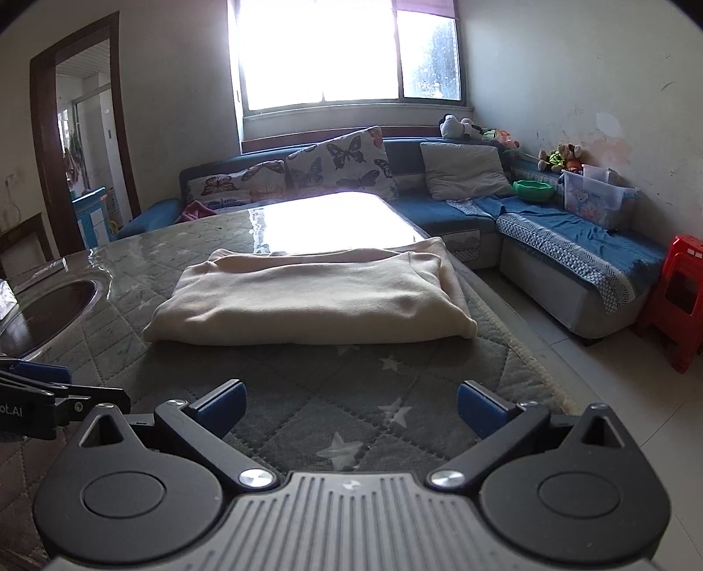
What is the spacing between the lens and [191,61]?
1465 millimetres

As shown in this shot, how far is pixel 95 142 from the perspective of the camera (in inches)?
113.03

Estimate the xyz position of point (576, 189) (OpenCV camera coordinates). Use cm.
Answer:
(126.0, -64.5, 143.3)

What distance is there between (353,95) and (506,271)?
2.04m

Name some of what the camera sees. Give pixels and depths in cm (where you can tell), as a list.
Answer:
- clear box (595, 197)
- grey pillow (463, 169): 193.7 cm
- green bowl (534, 189): 165.2 cm

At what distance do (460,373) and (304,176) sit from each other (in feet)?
6.01

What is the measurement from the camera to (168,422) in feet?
0.24

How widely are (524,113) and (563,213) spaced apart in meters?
1.04

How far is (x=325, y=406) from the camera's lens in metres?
0.20

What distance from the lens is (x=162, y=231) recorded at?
2.000 ft

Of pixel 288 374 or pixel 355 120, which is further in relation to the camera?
pixel 355 120

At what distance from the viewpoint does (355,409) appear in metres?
0.19

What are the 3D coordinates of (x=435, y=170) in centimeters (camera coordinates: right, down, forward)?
(54.6, -87.3, 196.7)

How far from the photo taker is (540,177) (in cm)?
177.3

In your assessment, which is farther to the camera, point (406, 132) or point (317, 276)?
point (406, 132)

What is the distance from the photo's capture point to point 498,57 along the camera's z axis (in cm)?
191.7

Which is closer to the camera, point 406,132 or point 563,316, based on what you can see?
point 563,316

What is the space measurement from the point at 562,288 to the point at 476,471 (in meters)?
1.45
